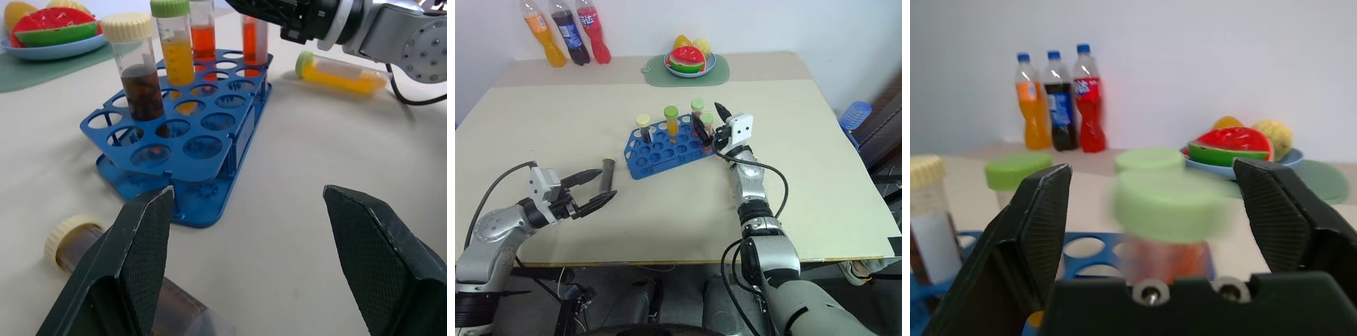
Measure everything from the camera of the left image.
Q: The yellow tube at x=341, y=73 — how wide is it in reality? Answer in cm. Format: JSON
A: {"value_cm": 3.4}
Q: how long the yellow tube at x=341, y=73 is? Answer in cm. Format: JSON
A: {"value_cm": 11.3}
Q: What's the depth to the yellow tube at x=341, y=73? Answer in cm. Format: JSON
A: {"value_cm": 34.6}
